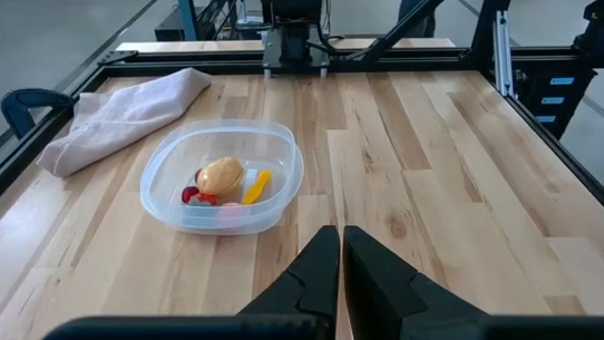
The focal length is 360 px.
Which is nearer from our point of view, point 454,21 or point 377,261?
point 377,261

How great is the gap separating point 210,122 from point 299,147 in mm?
136

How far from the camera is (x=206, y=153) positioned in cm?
50.6

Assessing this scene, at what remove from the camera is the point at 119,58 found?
737 mm

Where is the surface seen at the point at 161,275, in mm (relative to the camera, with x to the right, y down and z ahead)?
(-138, 103, 352)

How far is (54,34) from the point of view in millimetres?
3551

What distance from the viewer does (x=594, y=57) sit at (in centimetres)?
70.1

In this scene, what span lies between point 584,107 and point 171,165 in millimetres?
2878

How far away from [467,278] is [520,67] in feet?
1.834

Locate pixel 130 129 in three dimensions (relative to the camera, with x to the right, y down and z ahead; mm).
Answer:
(-245, -57, 525)

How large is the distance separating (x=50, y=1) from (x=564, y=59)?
5350 mm

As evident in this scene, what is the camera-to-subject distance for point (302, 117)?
0.582 metres

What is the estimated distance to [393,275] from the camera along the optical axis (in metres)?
0.072

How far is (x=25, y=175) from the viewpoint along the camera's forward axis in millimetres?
473

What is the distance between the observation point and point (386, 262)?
0.078 metres

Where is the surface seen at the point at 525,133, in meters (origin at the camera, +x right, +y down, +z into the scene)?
(0.338, -0.056, 0.534)

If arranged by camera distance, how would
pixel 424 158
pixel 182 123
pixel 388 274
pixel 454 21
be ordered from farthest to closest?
1. pixel 454 21
2. pixel 182 123
3. pixel 424 158
4. pixel 388 274

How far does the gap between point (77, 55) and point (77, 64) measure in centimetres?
20.1

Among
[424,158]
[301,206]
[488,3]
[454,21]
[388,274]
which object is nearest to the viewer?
[388,274]

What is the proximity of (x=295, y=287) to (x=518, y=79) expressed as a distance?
82.3 cm

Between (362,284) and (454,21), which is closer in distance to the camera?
(362,284)

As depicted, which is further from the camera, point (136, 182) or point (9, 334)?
point (136, 182)

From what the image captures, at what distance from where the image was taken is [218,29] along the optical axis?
2.316 m
